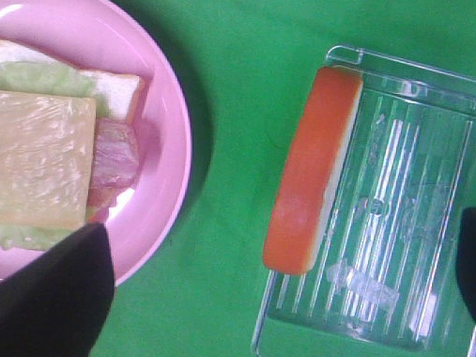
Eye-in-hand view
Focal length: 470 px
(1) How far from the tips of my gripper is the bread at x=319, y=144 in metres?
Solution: 0.075 m
